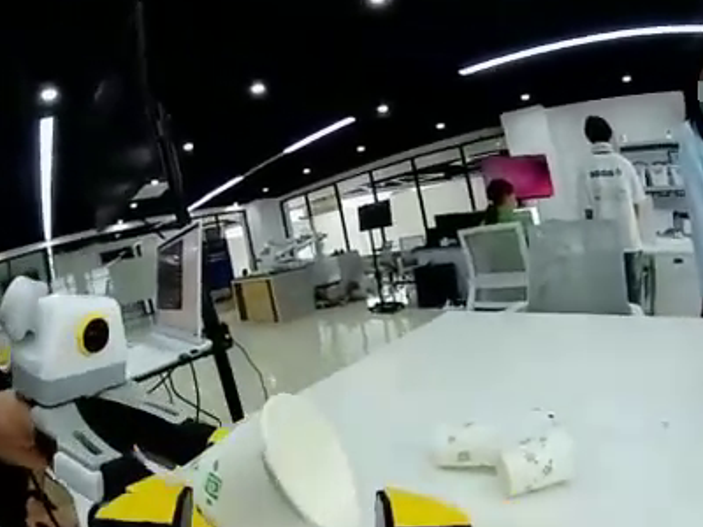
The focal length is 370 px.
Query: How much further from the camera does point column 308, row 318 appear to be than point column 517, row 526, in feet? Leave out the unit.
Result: 16.1
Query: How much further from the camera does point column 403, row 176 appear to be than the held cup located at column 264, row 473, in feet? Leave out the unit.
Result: 18.3
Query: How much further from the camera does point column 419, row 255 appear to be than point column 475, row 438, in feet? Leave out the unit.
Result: 14.4
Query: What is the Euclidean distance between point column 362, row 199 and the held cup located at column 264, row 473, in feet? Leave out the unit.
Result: 18.8
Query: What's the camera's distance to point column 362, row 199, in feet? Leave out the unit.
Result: 18.9
